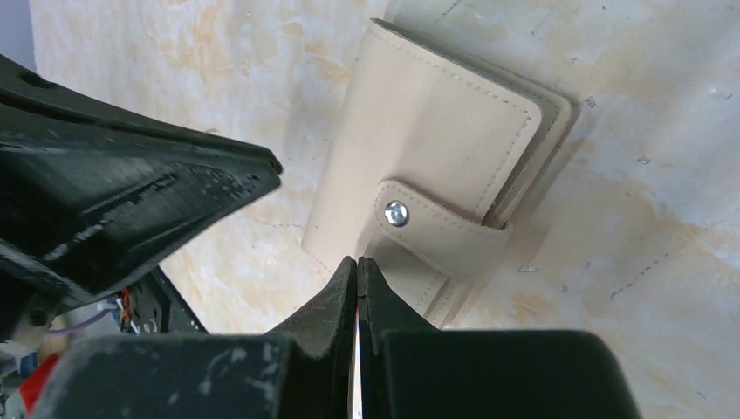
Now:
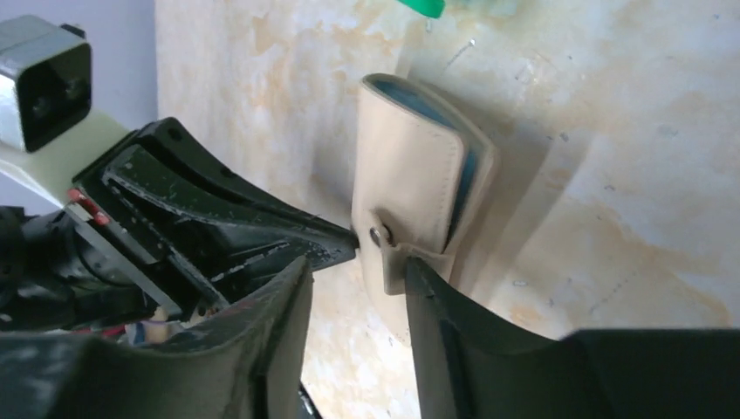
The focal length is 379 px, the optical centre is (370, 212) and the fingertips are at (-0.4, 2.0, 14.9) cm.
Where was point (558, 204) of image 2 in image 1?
[579, 180]
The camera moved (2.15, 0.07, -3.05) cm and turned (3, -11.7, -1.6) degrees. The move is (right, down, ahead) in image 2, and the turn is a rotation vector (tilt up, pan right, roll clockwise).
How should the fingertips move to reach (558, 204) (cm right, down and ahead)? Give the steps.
Match in image 1: (579, 180)
Lens distortion: small
With the camera's turn undone = (579, 180) rotated by (-3, 11.7, 1.6) degrees = (694, 205)
Shift in x = 694 − 558 = 136 px
Pixels from centre = 694 − 370 = 324 px
Depth = (focal length × move right − pixels from centre × move ahead) ÷ shift = (379 × 2.15 − 324 × (-3.05)) ÷ 136 = (814.85 − (-988.2)) ÷ 136 = 1803.05 ÷ 136 = 13.3 cm
Right of the camera = (x − centre x) × depth ÷ focal length = (558 − 370) × 13.3 ÷ 379 = 6.6 cm
Down from the camera = (y − centre y) × depth ÷ focal length = (204 − 212) × 13.3 ÷ 379 = -0.3 cm
Offset = (right, down, depth) − fingertips = (6.6, -0.3, 13.3) − (-0.4, 2.0, 14.9) = (7.0, -2.3, -1.6) cm
If I closed now, would that point be between the fingertips? no
